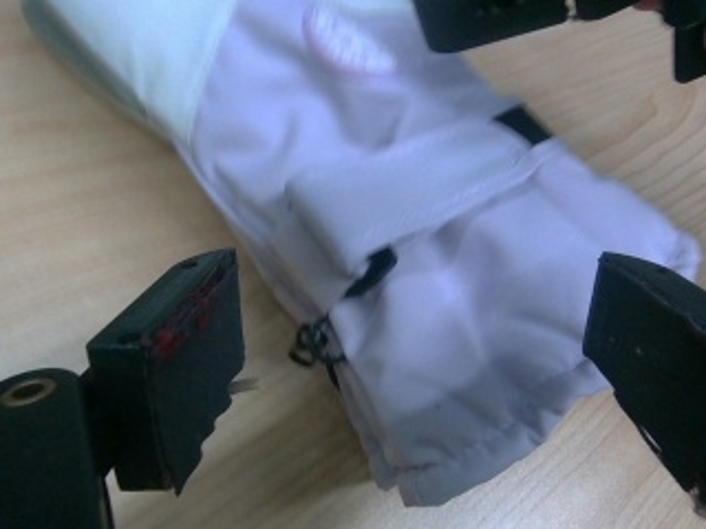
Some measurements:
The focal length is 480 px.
Any idea how far point (179, 87) is from point (605, 150) in mm? Roughly is fine.

222

How much distance separates the camera from point (380, 386) in mm? Roughly is fine.

108

Depth check: which is nearer the camera, point (629, 47) or point (179, 87)?

point (179, 87)

